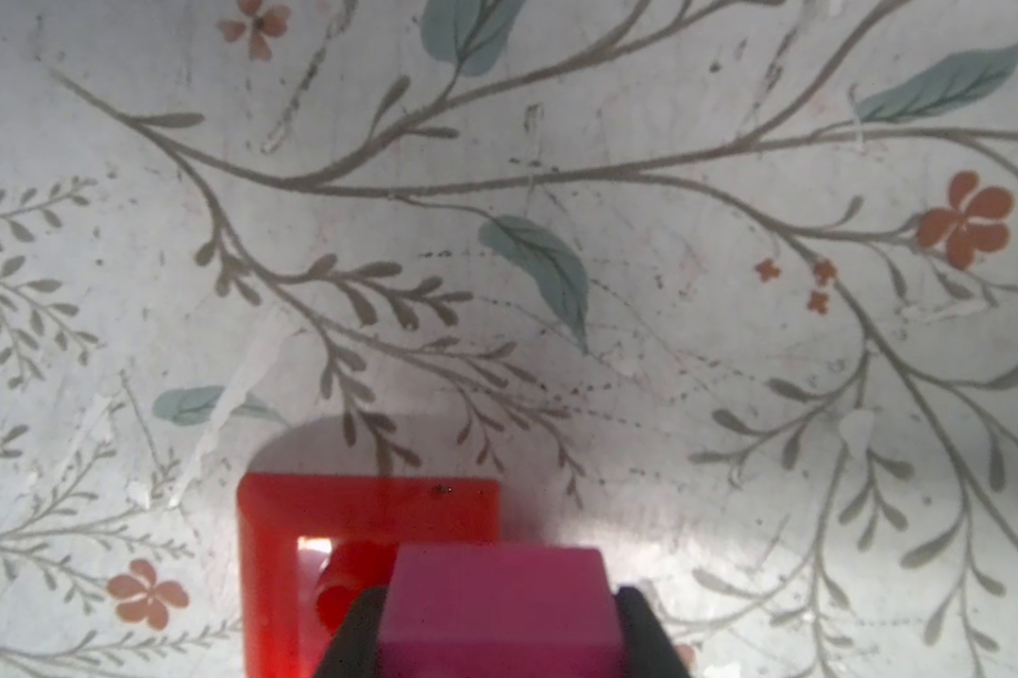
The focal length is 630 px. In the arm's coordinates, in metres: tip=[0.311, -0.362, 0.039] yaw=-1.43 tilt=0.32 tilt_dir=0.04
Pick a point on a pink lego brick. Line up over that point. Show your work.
Pink lego brick: pixel (501, 674)
Going straight down, the gripper lands at: (493, 615)
Offset right in the picture ≈ 0.001 m
Offset up in the picture ≈ 0.006 m (measured in the arm's xy plane; from this camera angle, the point appears below the landing spot)
Picture right, in the arm's axes = (cos(yaw), sin(yaw)) = (cos(-1.43), sin(-1.43)) = (0.140, -0.990)
Picture up, in the arm's axes = (-sin(yaw), cos(yaw)) = (0.990, 0.140)
Move = offset right × picture right + offset up × picture up = 0.001 × (0.140, -0.990) + 0.006 × (0.990, 0.140) = (0.006, 0.000) m
New position = tip + move = (0.311, -0.362) + (0.006, 0.000) = (0.317, -0.362) m
Distance to move = √(0.006² + 0.000²) = 0.006 m
Lined up to begin with (within 0.02 m)? 0.006 < 0.02, so yes
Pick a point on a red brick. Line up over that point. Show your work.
Red brick: pixel (293, 577)
Going straight down, the gripper lands at: (493, 615)
Offset right in the picture ≈ -0.034 m
Offset up in the picture ≈ -0.003 m
Picture right, in the arm's axes = (cos(yaw), sin(yaw)) = (cos(-1.43), sin(-1.43)) = (0.140, -0.990)
Picture up, in the arm's axes = (-sin(yaw), cos(yaw)) = (0.990, 0.140)
Move = offset right × picture right + offset up × picture up = -0.034 × (0.140, -0.990) + (-0.003) × (0.990, 0.140) = (-0.008, 0.033) m
New position = tip + move = (0.311, -0.362) + (-0.008, 0.033) = (0.303, -0.329) m
Distance to move = √((-0.008)² + 0.033²) = 0.034 m
Lined up to begin with (within 0.02 m)? 0.034 ≥ 0.02, so no
